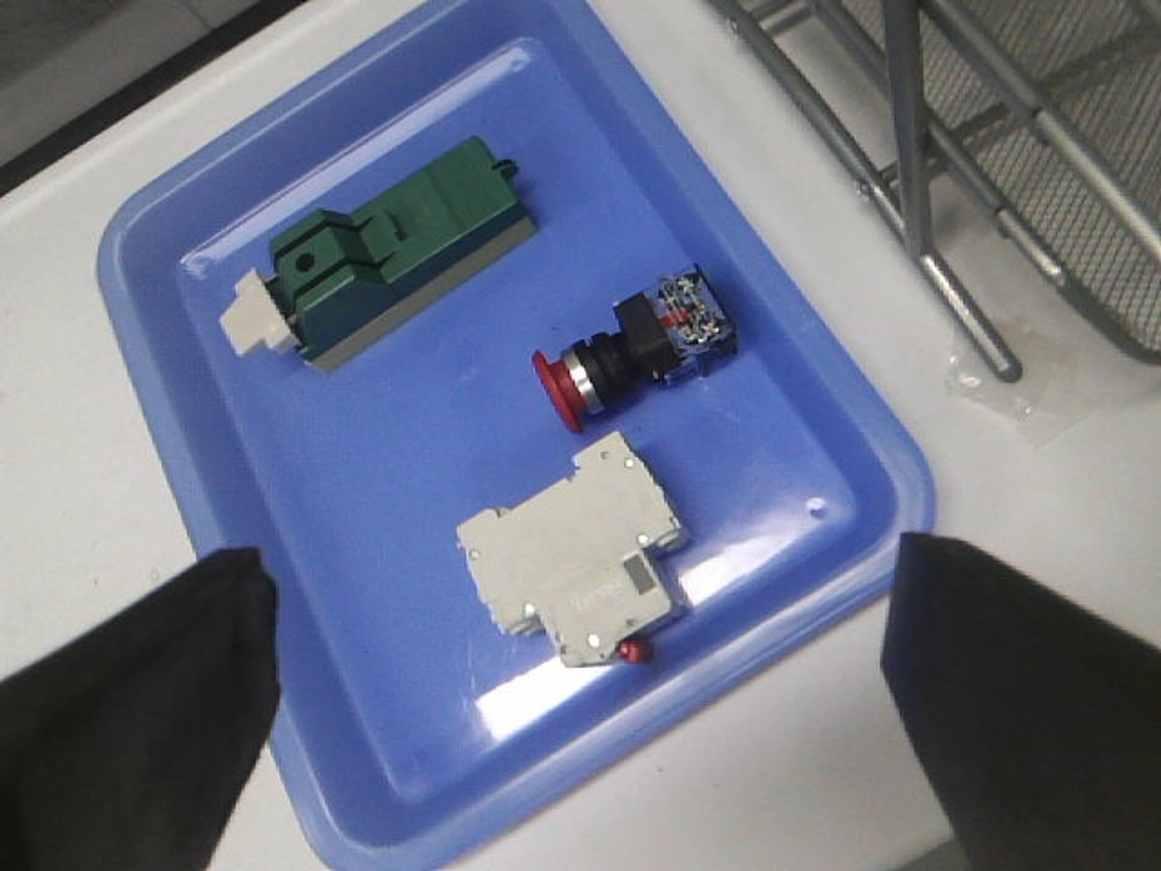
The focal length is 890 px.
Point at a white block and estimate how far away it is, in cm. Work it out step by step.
Pixel: (583, 572)
Opposite edges: (492, 620), (672, 510)
Span in the image = √((672 - 492)² + (620 - 510)²) = 211 px
Actual span ≈ 7.4 cm
Depth = focal length × actual span / span in the image = 890 × 7.4 / 211 = 31.2 cm
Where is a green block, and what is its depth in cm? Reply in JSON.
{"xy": [390, 247], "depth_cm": 37.1}
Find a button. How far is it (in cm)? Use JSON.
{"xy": [630, 351], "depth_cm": 34.0}
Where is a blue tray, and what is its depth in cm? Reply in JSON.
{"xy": [164, 254], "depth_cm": 42.3}
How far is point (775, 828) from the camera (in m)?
0.309
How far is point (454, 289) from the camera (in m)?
0.393
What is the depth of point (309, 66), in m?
0.444
